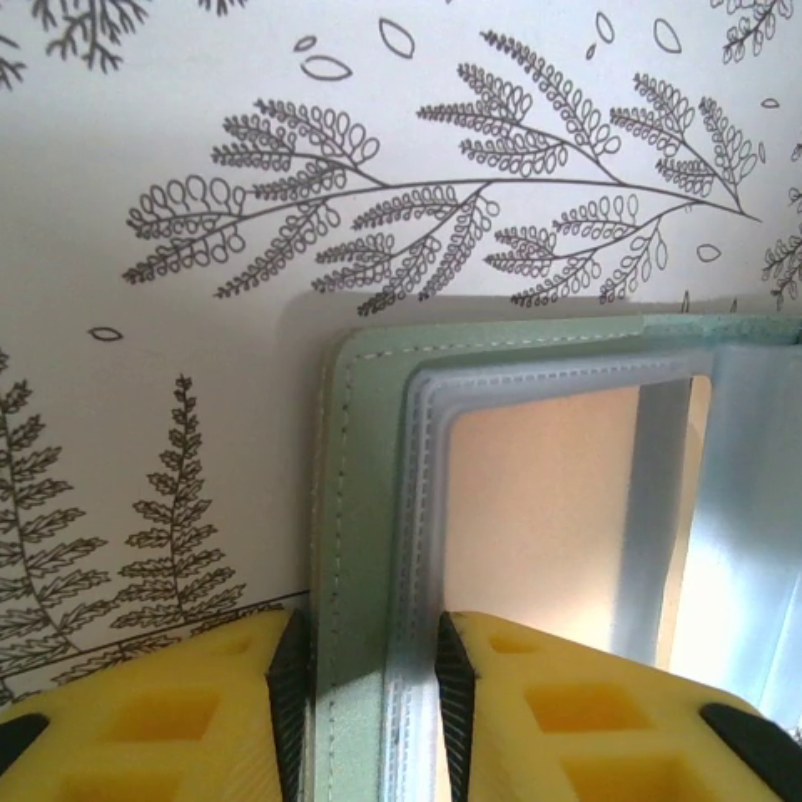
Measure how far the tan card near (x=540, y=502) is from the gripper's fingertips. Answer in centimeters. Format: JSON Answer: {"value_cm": 3.3}
